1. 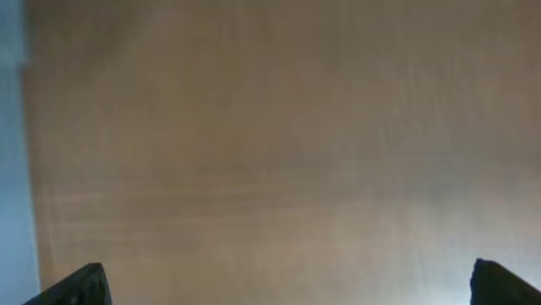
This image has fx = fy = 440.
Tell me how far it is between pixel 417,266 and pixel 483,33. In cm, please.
16.6 cm
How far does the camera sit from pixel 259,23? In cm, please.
30.1 cm
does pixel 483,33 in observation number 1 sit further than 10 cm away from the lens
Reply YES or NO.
YES
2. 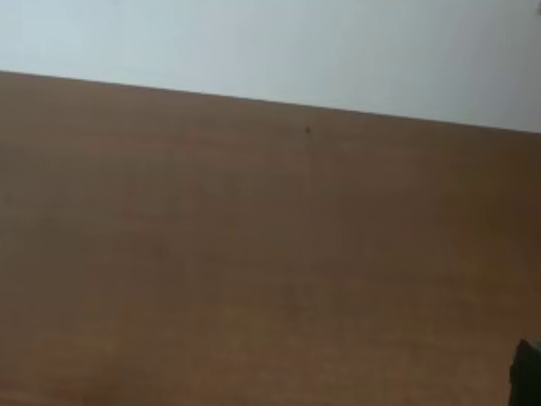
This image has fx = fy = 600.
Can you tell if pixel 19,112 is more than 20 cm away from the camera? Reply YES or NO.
YES
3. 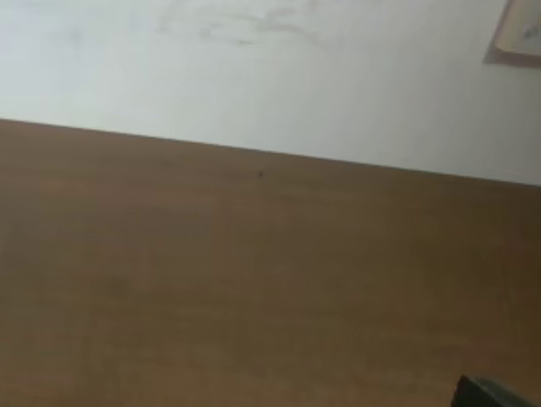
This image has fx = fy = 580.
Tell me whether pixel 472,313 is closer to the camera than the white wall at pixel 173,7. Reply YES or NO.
YES
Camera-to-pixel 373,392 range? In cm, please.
35.7 cm
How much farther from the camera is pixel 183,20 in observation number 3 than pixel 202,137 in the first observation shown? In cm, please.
25.2 cm
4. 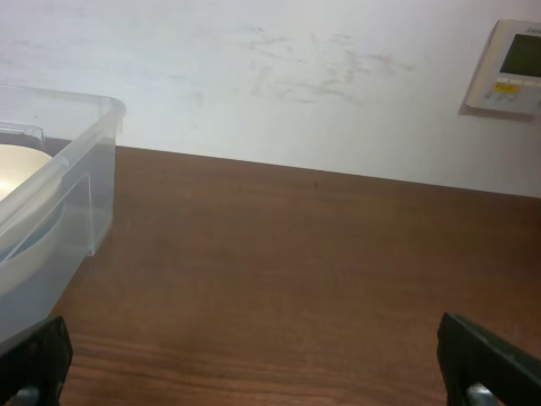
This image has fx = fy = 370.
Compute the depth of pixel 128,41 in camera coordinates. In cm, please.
52.7 cm
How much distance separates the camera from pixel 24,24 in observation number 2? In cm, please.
55.7 cm
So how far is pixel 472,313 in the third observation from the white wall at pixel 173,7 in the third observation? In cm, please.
36.9 cm
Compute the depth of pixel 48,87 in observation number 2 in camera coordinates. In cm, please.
56.5 cm
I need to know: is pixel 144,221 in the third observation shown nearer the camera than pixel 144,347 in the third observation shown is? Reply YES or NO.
NO
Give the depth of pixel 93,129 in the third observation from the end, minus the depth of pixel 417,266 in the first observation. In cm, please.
20.8 cm
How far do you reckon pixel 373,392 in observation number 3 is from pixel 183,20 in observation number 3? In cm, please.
37.8 cm
